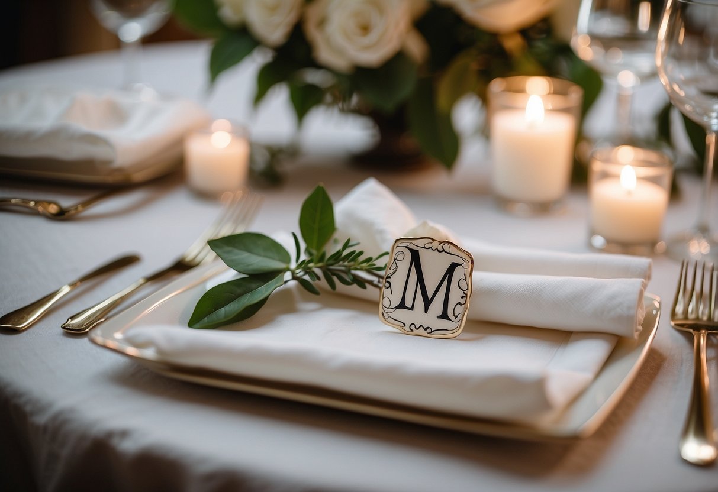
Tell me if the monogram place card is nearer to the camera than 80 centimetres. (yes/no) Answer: yes
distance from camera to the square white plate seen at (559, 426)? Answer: approximately 42.3 centimetres
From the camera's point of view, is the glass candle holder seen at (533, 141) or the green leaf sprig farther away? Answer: the glass candle holder
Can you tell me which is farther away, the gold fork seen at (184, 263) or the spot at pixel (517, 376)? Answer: the gold fork seen at (184, 263)
